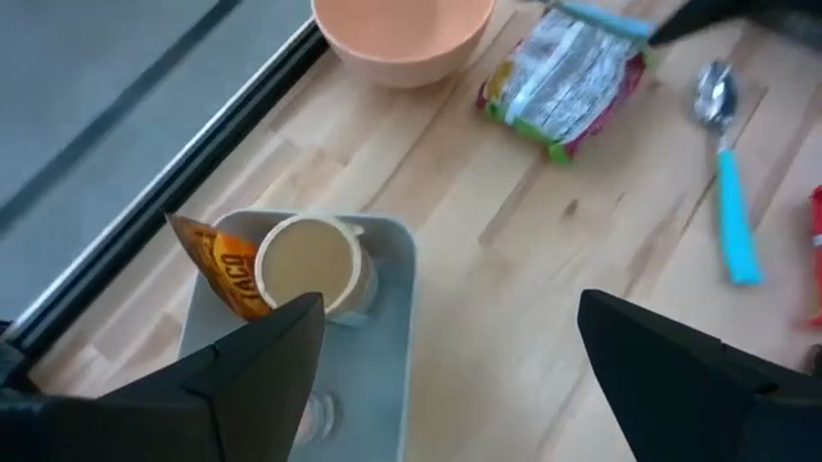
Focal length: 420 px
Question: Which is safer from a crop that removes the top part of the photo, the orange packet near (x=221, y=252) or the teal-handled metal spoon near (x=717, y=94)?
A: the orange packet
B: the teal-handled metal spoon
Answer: A

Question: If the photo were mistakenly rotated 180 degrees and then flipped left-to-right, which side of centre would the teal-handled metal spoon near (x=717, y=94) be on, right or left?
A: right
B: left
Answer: A

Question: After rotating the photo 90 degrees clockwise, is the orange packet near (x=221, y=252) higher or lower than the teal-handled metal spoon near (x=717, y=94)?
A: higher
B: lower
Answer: A

